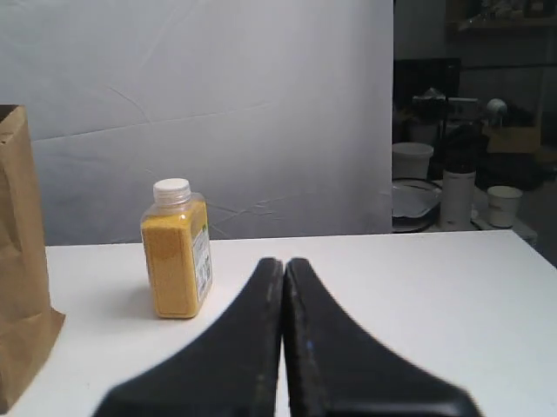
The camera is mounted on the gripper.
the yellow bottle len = 16.6 cm
